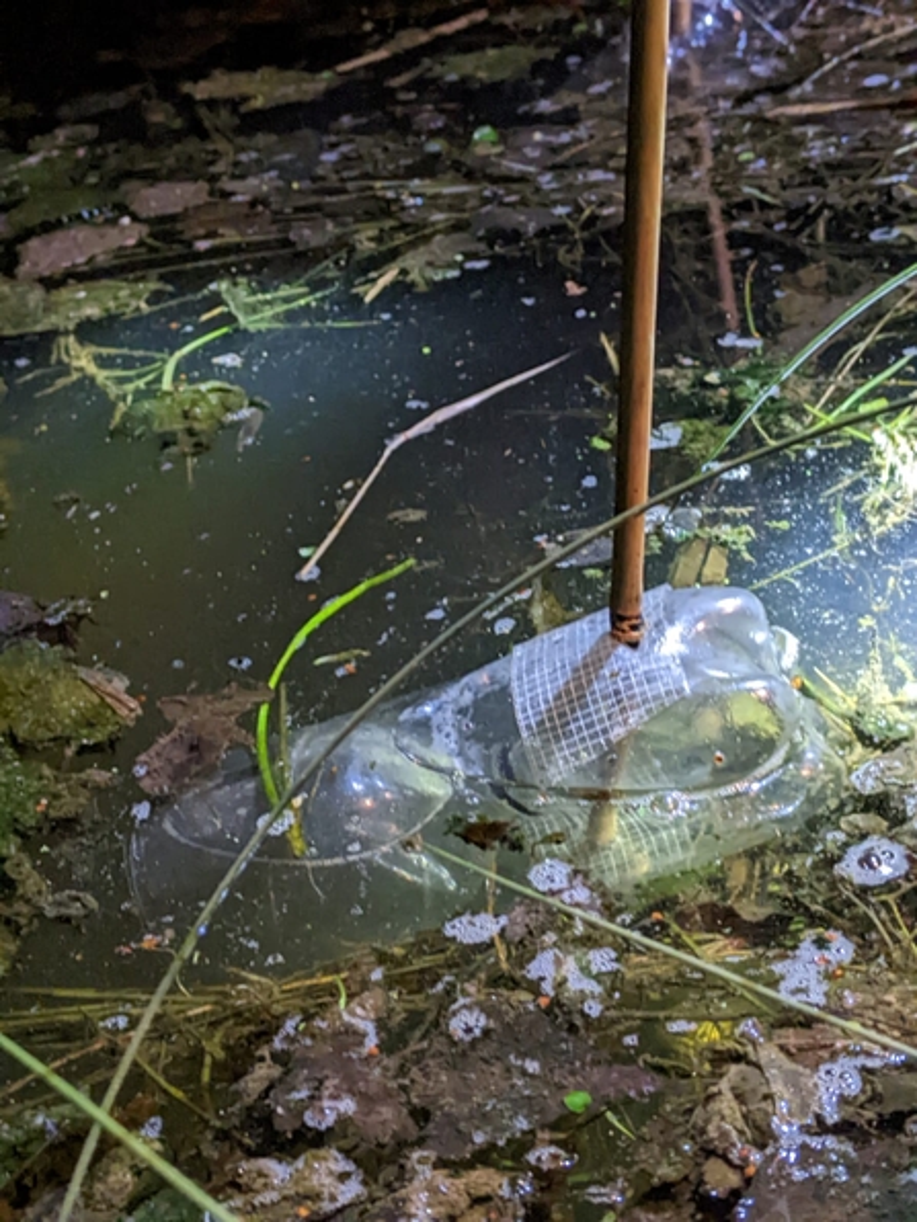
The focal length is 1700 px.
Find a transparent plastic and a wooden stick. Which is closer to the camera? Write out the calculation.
Transparent plastic: pixel (532, 765), depth ≈ 66.3 cm
Wooden stick: pixel (411, 437), depth ≈ 82.7 cm
Depths: 66.3 < 82.7
Answer: transparent plastic
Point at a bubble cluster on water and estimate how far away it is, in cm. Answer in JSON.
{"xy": [813, 966], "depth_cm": 60.7}
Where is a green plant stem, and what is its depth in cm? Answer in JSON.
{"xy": [292, 655], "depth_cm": 73.1}
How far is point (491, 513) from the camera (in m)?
0.79
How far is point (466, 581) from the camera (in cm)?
75.5
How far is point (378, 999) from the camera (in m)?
0.61
